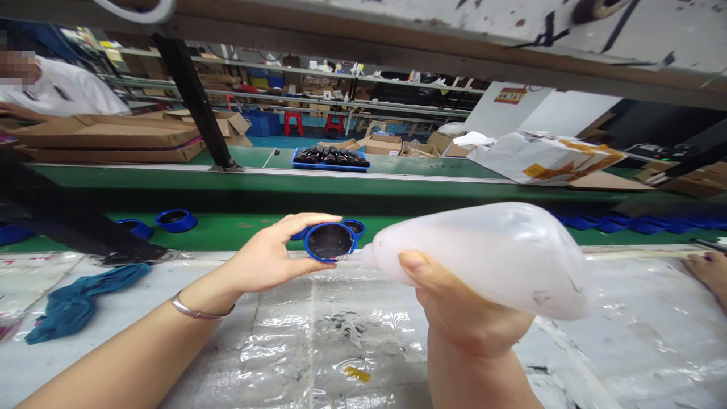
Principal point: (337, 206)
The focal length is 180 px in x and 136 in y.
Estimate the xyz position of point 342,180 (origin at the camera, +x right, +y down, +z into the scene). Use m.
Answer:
(0.018, -0.130, 0.665)

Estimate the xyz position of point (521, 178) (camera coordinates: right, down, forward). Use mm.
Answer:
(834, -173, 806)

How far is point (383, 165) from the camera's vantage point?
0.824 m

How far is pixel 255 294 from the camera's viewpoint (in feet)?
0.961

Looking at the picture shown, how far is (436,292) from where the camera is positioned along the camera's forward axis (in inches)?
3.88

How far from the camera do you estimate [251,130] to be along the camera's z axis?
3071 millimetres

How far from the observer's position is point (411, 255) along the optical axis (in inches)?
4.11

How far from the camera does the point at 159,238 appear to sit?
388mm

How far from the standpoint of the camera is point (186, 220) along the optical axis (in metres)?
0.391

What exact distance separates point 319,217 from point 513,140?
1.106 metres

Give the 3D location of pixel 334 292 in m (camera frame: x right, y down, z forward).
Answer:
(-0.005, 0.196, 0.307)

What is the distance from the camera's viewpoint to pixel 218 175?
64.0 cm

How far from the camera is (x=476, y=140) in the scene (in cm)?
102.6

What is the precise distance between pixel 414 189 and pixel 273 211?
24.90 inches
